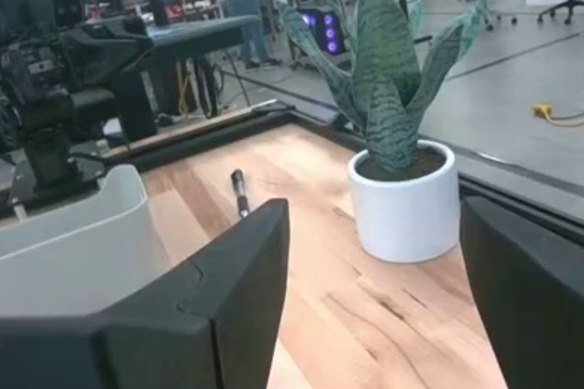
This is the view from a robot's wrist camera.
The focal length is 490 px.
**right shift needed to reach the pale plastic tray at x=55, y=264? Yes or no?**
No.

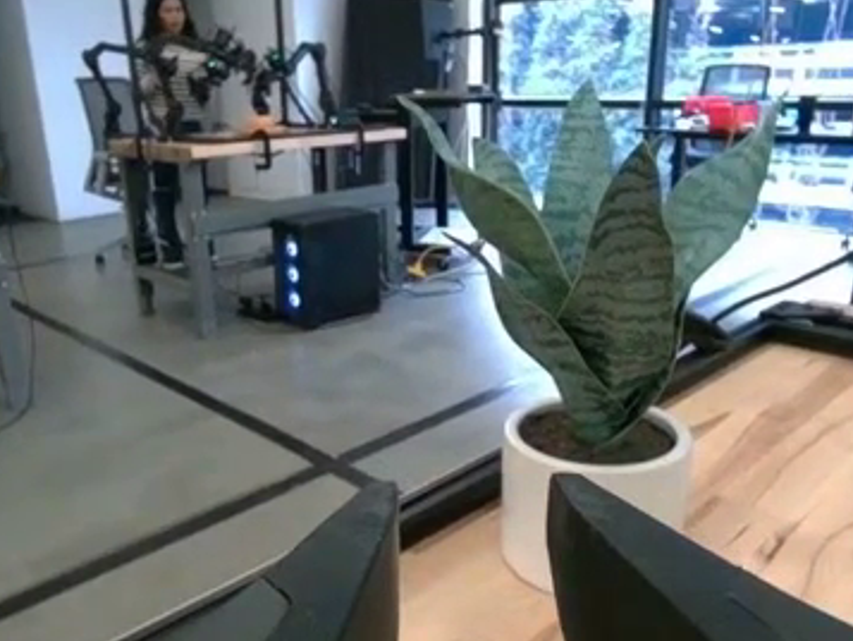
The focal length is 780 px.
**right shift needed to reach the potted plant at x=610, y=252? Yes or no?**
Yes.

